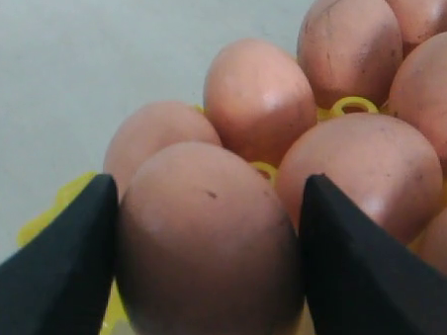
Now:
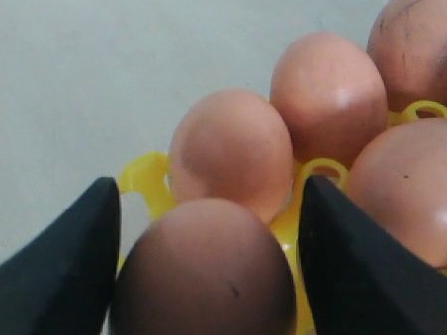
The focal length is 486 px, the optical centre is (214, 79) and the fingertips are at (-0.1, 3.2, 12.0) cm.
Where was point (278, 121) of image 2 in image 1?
[207, 128]
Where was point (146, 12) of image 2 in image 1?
[90, 29]
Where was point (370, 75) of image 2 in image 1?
[294, 77]
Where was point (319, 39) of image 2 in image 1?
[245, 45]
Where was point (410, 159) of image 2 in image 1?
[327, 156]
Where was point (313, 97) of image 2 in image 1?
[241, 102]
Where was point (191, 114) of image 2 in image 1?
[122, 128]
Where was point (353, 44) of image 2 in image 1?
[277, 48]
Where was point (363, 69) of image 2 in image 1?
[287, 72]
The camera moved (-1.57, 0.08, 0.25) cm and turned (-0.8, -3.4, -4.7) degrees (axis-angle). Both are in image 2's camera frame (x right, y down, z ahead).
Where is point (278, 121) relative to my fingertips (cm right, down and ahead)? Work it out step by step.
In image 1: (207, 128)
Lens distortion: small
Corrected for the turn = (207, 128) rotated by (0.8, 3.4, 4.7) degrees = (232, 122)
Shift in x = 232 − 278 = -46 px
Pixels from centre = 232 − 214 = 18 px
Depth = (focal length × move right − pixels from centre × move ahead) ÷ shift = (486 × (-1.57) − 18 × 0.25) ÷ (-46) = (-763.02 − 4.5) ÷ (-46) = -767.52 ÷ (-46) = 16.7 cm
Right of the camera = (x − centre x) × depth ÷ focal length = (278 − 214) × 16.7 ÷ 486 = 2.2 cm
Down from the camera = (y − centre y) × depth ÷ focal length = (121 − 79) × 16.7 ÷ 486 = 1.4 cm
Offset = (right, down, depth) − fingertips = (2.2, 1.4, 16.7) − (-0.1, 3.2, 12.0) = (2.3, -1.8, 4.7) cm
Between the fingers? no
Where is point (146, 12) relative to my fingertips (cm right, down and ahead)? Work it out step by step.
In image 1: (90, 29)
Lens distortion: small
Corrected for the turn = (90, 29) rotated by (0.8, 3.4, 4.7) degrees = (125, 14)
Shift in x = 125 − 146 = -21 px
Pixels from centre = 125 − 214 = -89 px
Depth = (focal length × move right − pixels from centre × move ahead) ÷ shift = (486 × (-1.57) − (-89) × 0.25) ÷ (-21) = (-763.02 − (-22.25)) ÷ (-21) = -740.77 ÷ (-21) = 35.3 cm
Right of the camera = (x − centre x) × depth ÷ focal length = (146 − 214) × 35.3 ÷ 486 = -4.9 cm
Down from the camera = (y − centre y) × depth ÷ focal length = (12 − 79) × 35.3 ÷ 486 = -4.9 cm
Offset = (right, down, depth) − fingertips = (-4.9, -4.9, 35.3) − (-0.1, 3.2, 12.0) = (-4.8, -8.1, 23.3) cm
Between the fingers? no
